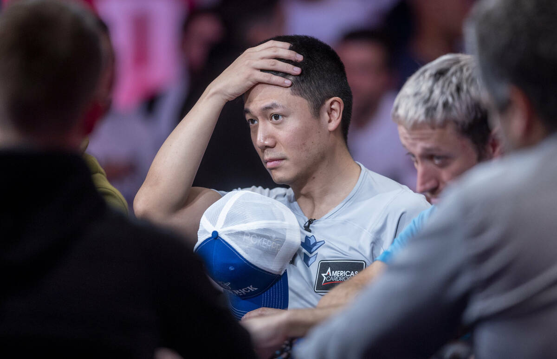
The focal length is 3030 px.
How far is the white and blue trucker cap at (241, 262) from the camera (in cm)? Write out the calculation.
Edges: (240, 190), (240, 318)
Actual size ~ 21.1 cm
Size in the image = 318 - 190 = 128 px
Distance from the camera = focal length * actual size / size in the image = 3030 * 21.1 / 128 = 499.5 cm
